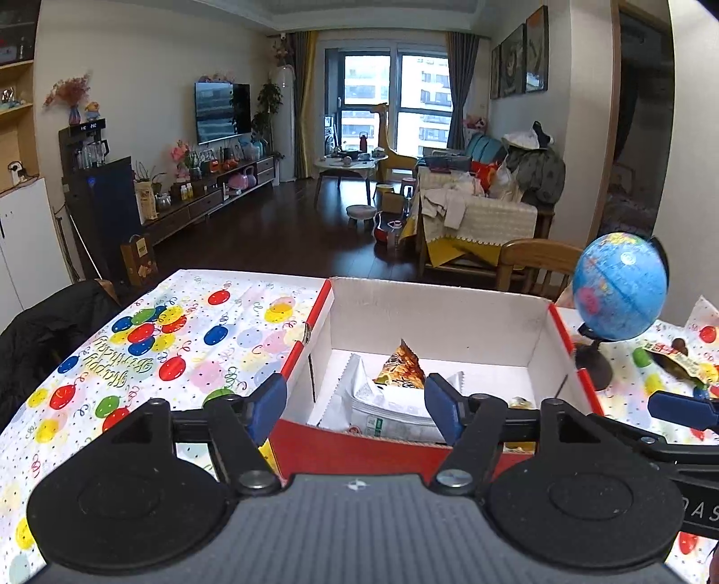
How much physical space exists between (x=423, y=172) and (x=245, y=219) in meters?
1.778

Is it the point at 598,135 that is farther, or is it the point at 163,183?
the point at 163,183

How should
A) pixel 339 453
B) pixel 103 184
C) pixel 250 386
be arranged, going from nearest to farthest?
1. pixel 339 453
2. pixel 250 386
3. pixel 103 184

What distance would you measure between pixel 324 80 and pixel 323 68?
184 millimetres

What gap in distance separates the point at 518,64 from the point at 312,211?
8.345 ft

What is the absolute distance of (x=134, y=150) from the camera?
2189 millimetres

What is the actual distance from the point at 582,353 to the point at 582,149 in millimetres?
1814

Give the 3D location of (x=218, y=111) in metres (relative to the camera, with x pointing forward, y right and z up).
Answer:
(3.174, -1.567, 2.132)

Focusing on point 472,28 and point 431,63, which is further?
point 431,63

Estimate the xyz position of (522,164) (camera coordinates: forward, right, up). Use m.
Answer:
(1.763, 1.023, 0.825)

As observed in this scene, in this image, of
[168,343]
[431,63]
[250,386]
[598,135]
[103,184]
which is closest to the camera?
[250,386]

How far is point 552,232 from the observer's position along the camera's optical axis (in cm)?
186.7

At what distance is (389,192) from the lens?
348.8 cm

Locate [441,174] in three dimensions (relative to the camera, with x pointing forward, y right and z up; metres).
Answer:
(2.441, 0.667, 0.973)

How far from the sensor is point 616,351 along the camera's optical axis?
1.399ft

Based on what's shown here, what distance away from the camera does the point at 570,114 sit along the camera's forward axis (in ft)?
4.785

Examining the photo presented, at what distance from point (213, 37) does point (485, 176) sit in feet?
10.749

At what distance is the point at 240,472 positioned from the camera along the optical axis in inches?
2.37

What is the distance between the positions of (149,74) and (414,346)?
321.1 cm

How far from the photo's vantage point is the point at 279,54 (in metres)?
3.725

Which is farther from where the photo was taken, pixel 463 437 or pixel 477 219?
pixel 477 219

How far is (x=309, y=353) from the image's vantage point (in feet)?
1.071

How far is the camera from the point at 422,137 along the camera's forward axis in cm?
442.6
